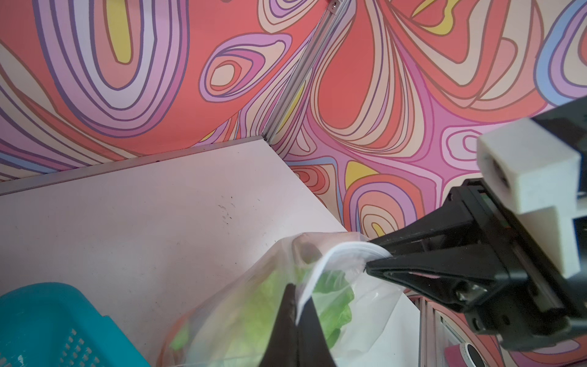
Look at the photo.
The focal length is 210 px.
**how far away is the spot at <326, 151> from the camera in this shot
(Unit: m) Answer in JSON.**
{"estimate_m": 0.689}

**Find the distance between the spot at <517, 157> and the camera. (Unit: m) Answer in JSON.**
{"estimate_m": 0.096}

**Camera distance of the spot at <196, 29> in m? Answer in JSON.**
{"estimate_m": 0.368}

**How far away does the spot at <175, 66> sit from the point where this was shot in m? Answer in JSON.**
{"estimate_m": 0.382}

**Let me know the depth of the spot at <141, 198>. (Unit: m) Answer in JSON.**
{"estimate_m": 0.378}

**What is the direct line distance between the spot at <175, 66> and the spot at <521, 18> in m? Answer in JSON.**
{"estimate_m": 0.670}

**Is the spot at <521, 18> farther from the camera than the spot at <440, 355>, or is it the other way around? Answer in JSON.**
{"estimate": "spot at <440, 355>"}

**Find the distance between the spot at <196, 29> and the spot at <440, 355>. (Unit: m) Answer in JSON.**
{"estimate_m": 0.881}

